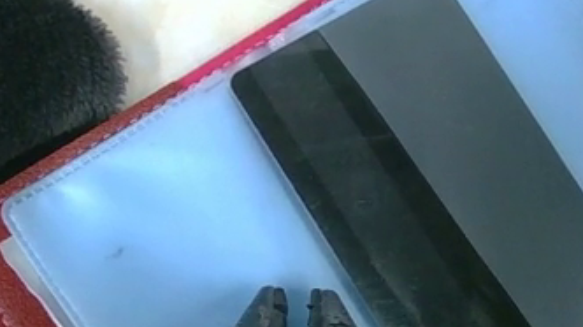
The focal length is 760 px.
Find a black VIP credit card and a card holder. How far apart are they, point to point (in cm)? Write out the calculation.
Black VIP credit card: pixel (483, 262), depth ≈ 15.7 cm
Card holder: pixel (146, 229), depth ≈ 15.3 cm
Difference in the image plane ≈ 6.9 cm
Depth difference = 15.7 − 15.3 = 0.4 cm
Straight-line distance = √(difference in the image plane² + depth difference²) = √(6.9² + 0.4²) = 6.9 cm
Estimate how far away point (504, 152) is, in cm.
16.2
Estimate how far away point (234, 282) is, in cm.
15.4
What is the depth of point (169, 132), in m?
0.157
